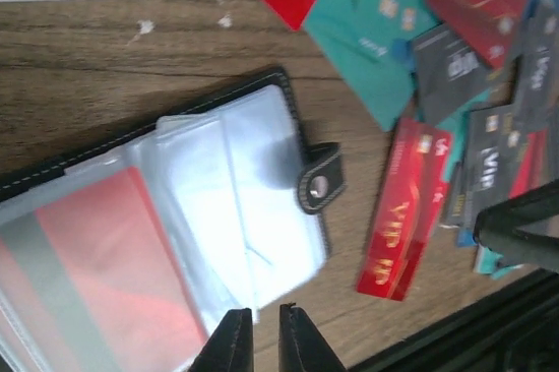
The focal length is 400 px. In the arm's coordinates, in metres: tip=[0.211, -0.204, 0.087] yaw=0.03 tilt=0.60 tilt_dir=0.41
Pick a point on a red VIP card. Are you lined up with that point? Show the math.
Red VIP card: pixel (410, 203)
Where the gripper would land, going straight down: (169, 245)
Offset right in the picture ≈ 0.159 m
Offset up in the picture ≈ -0.011 m (measured parallel to the ground, though from here the point appears above the landing spot)
Picture right, in the arm's axes = (cos(yaw), sin(yaw)) = (cos(0.03), sin(0.03)) = (1.000, 0.030)
Picture up, in the arm's axes = (-sin(yaw), cos(yaw)) = (-0.030, 1.000)
Move = offset right · picture right + offset up · picture up = 0.159 · (1.000, 0.030) + (-0.011) · (-0.030, 1.000) = (0.159, -0.006) m
Target = tip + move = (0.211, -0.204) + (0.159, -0.006) = (0.370, -0.210) m
Length of the move = √(0.159² + (-0.006)²) = 0.159 m
Lined up (within 0.02 m)? 0.159 ≥ 0.02, so no
